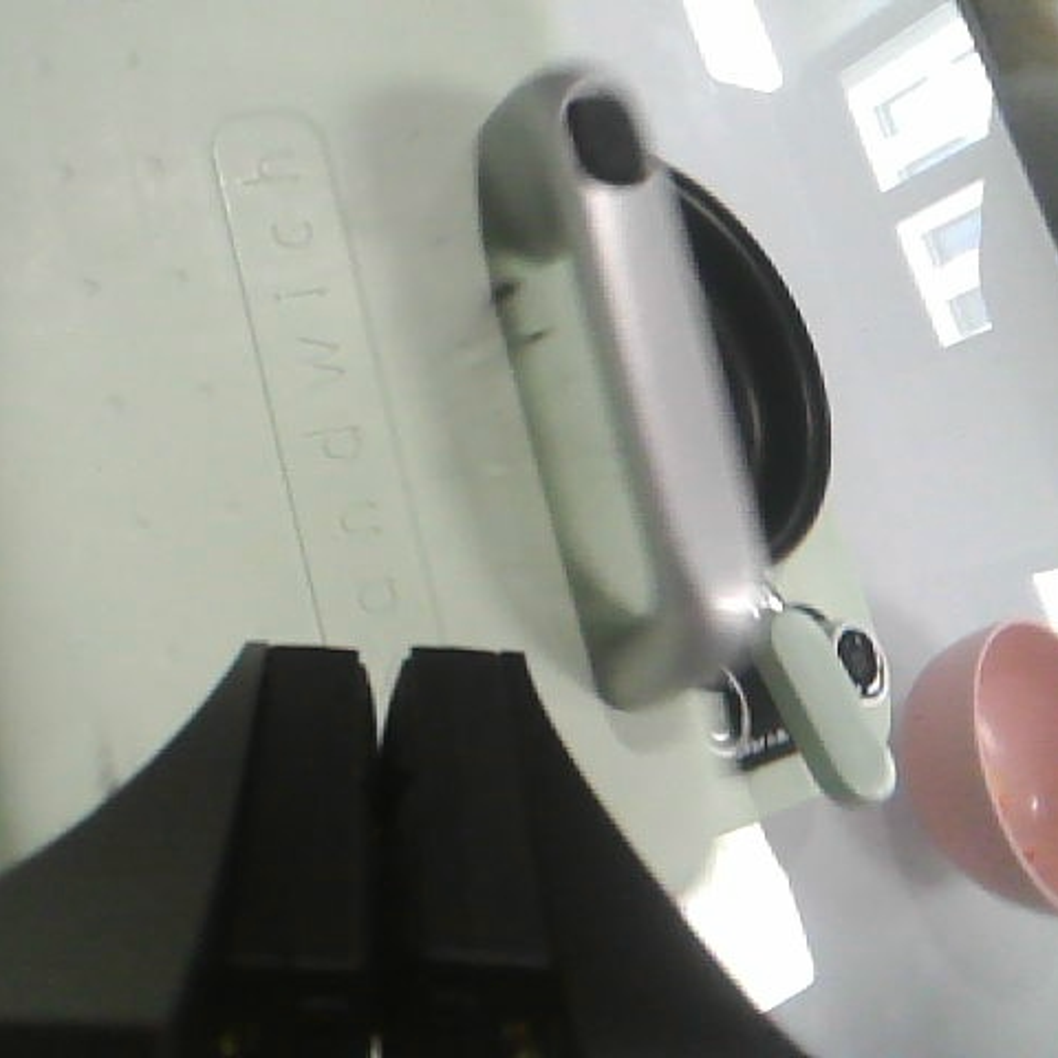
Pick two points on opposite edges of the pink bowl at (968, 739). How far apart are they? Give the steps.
True size ≈ 11.2 cm
Edges: (994, 627), (994, 889)
Apparent size = 889 - 627 = 262 px
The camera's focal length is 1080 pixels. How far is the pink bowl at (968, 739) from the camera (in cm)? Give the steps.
Distance from the camera = focal length × true size / apparent size = 1080 × 11.2 / 262 = 46.2 cm
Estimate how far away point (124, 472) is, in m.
0.223
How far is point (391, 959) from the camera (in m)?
0.077
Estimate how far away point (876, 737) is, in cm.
34.9
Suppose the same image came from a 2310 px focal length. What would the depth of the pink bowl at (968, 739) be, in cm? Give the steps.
Distance from the camera = focal length × true size / apparent size = 2310 × 11.2 / 262 = 98.7 cm
